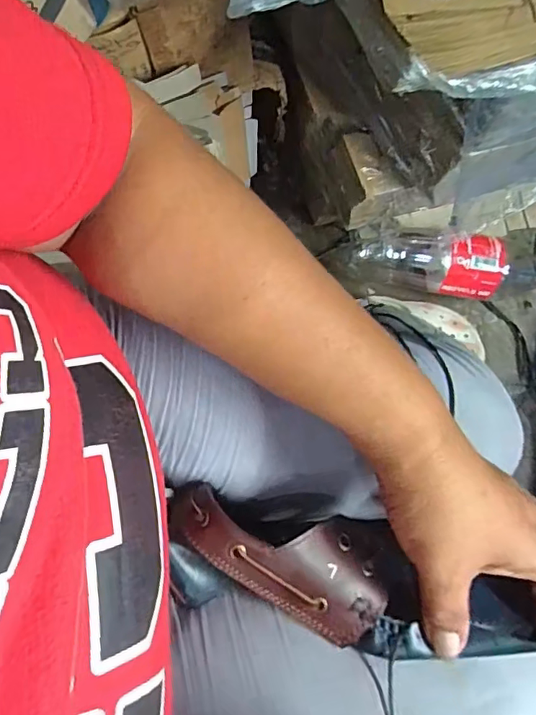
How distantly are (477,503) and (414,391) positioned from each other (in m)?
0.056

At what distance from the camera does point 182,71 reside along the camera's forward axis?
1.668ft

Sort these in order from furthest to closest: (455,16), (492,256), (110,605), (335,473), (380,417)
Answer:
(492,256), (455,16), (335,473), (380,417), (110,605)

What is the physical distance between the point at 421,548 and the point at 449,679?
8.2 centimetres

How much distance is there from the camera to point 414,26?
1.140 feet

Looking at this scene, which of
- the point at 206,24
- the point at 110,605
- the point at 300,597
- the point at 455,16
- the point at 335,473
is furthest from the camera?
the point at 206,24

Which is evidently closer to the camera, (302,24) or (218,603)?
(218,603)

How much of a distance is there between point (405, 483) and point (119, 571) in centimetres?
13.2

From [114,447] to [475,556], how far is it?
17.1 cm

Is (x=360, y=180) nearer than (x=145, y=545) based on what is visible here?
No

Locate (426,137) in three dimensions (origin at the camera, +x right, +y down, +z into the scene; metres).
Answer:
(0.160, -0.226, 0.519)

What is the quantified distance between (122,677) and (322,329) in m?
0.153

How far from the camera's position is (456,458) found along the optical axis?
253 mm

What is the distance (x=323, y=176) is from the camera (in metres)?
0.667

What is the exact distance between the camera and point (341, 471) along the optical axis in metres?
0.318

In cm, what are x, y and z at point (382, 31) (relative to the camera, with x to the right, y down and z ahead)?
(8.6, -24.8, 37.2)

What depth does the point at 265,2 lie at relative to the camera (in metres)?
0.366

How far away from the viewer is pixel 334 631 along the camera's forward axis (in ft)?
0.954

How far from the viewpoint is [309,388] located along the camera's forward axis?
0.241 m

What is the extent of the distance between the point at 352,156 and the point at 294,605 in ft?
1.603

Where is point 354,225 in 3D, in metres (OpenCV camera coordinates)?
(0.110, -0.174, 0.668)

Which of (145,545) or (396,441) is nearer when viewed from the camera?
(145,545)

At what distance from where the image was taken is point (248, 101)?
1.955 ft
